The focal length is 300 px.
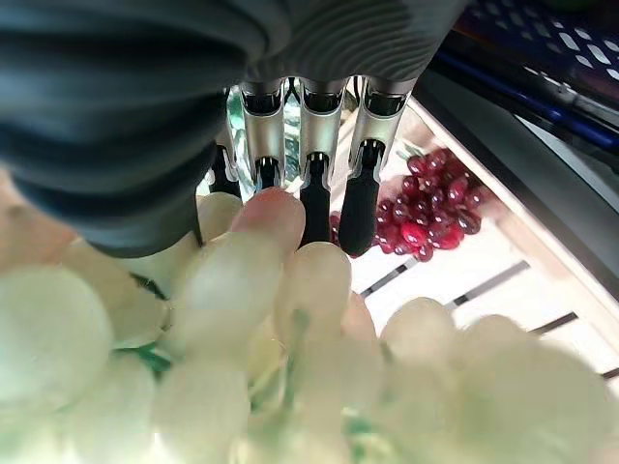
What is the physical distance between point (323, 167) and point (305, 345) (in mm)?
95

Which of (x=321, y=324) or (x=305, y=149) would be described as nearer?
(x=321, y=324)

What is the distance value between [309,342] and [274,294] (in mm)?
14

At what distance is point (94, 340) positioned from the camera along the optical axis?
6.5cm

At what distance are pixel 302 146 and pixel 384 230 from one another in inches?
12.02

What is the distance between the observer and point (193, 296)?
7.0cm

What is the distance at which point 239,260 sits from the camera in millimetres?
70

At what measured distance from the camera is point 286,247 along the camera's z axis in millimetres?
79

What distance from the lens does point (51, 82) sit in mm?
41

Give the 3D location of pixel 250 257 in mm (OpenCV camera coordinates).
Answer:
(-10, 3, 71)

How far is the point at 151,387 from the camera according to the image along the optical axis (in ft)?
0.228

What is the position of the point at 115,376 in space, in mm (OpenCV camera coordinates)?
(-41, 30, 69)

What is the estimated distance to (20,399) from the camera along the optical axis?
62 mm

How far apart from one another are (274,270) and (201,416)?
0.121ft

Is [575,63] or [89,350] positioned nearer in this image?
[89,350]

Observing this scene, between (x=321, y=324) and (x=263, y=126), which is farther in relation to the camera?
(x=263, y=126)

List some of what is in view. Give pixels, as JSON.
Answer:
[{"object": "grapes", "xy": [289, 367]}]

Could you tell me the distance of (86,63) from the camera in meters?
0.040
